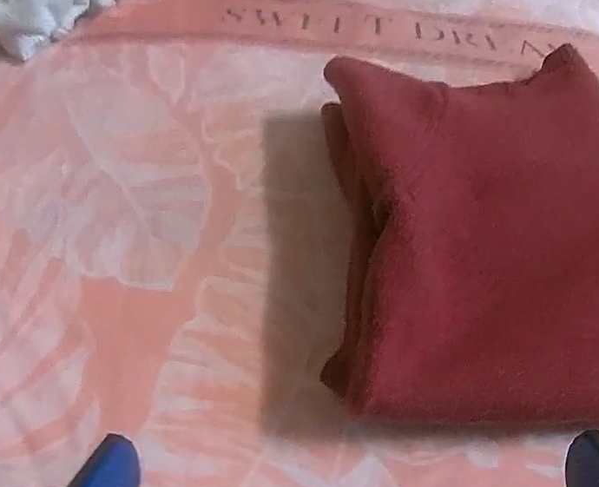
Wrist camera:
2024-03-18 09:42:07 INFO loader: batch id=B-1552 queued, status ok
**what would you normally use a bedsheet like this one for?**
it's used to cover a bed so it's comfy and clean to sleep on.

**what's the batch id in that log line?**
the batch id is B-1552.

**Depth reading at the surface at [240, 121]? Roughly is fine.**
about 42 cm

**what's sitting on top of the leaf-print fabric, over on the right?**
a folded dark red cloth

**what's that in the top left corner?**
some crumpled white fabric

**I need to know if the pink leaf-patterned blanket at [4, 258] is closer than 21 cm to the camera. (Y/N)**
N

